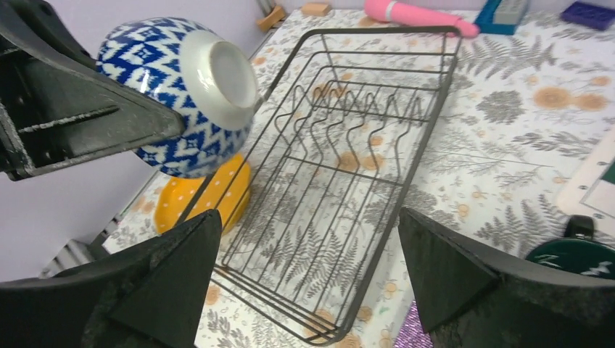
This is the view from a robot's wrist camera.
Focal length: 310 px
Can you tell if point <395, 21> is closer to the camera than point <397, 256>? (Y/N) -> N
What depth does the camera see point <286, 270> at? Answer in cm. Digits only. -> 43.3
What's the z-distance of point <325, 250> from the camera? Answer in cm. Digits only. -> 42.7
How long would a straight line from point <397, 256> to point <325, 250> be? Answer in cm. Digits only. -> 9.6
